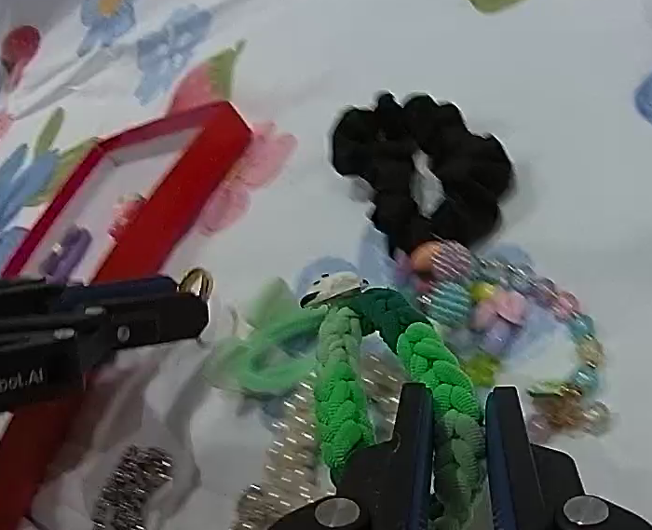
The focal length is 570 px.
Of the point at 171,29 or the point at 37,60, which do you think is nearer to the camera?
the point at 171,29

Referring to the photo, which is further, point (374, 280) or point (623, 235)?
point (374, 280)

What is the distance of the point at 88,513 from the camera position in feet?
0.734

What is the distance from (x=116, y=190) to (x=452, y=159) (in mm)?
309

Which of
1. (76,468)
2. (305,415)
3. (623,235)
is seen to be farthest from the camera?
(76,468)

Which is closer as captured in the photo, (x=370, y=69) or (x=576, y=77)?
(x=576, y=77)

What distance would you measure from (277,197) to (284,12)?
19.3 centimetres

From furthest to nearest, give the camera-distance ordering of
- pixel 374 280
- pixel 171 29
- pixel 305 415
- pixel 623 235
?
pixel 171 29 > pixel 374 280 > pixel 305 415 > pixel 623 235

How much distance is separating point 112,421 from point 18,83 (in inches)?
26.12

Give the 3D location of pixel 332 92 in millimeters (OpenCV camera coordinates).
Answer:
(1, -96, 313)

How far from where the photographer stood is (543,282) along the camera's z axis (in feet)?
0.575

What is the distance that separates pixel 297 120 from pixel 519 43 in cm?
12.8

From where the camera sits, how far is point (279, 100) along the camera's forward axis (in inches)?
13.48

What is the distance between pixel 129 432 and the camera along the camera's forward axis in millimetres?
244

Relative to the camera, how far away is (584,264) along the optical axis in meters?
0.171

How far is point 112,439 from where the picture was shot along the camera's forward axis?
0.810 feet

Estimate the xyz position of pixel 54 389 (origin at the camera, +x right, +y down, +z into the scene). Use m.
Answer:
(-0.084, 0.037, 0.158)

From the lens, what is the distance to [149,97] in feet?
1.695

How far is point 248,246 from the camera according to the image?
0.900 feet

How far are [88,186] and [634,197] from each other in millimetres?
433

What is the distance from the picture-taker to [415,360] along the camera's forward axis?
0.136m

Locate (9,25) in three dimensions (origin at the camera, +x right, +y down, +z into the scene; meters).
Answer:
(-0.486, -0.336, 0.704)

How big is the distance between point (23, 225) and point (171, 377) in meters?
0.341
